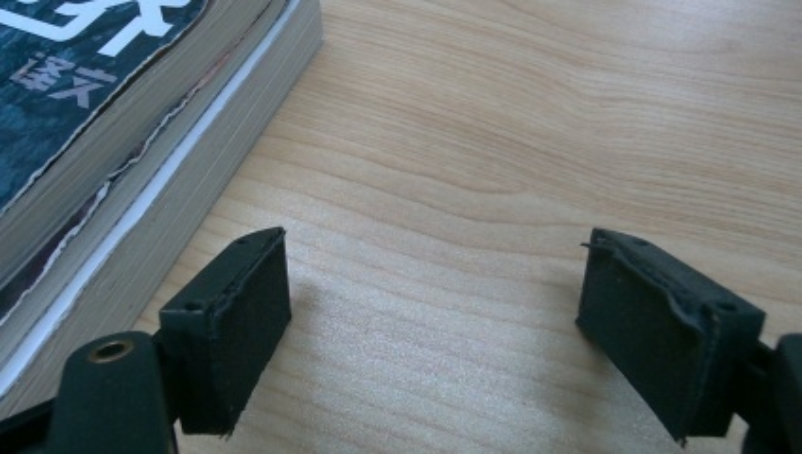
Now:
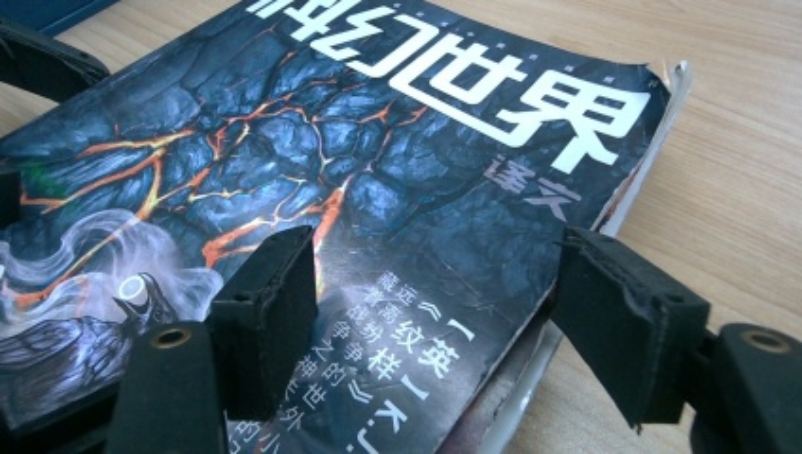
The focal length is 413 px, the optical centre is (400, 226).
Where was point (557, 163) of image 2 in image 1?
[105, 48]
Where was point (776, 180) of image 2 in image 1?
[438, 55]
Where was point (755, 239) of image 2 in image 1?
[409, 114]
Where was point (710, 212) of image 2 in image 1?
[369, 96]
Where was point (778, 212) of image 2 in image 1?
[435, 85]
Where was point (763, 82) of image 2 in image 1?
out of view
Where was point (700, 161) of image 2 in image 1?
[368, 47]
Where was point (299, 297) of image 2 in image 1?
on the gripper
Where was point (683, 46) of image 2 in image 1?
out of view
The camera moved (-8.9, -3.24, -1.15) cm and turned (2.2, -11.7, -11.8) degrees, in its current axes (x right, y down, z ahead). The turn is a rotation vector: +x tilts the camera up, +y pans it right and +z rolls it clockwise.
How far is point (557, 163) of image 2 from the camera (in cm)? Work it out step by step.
Same point in image 1: (105, 48)
Lens distortion: small
With the camera's turn undone = (105, 48) rotated by (-2.2, 11.7, 11.8) degrees = (255, 42)
Parallax in x = 255 - 557 = -302 px
Pixels from centre = 255 - 400 = -145 px
Depth = (focal length × move right - pixels from centre × move ahead) / parallax = (413 × (-8.9) - (-145) × (-1.15)) / (-302) = (-3675.7 - 166.75) / (-302) = -3842.45 / (-302) = 12.7 cm
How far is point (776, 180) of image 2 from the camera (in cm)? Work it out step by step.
Same point in image 1: (438, 55)
Lens distortion: small
With the camera's turn undone = (438, 55) rotated by (-2.2, 11.7, 11.8) degrees = (559, 86)
Parallax in x = 559 - 776 = -217 px
Pixels from centre = 559 - 400 = 159 px
Depth = (focal length × move right - pixels from centre × move ahead) / parallax = (413 × (-8.9) - 159 × (-1.15)) / (-217) = (-3675.7 - (-182.85)) / (-217) = -3492.85 / (-217) = 16.1 cm
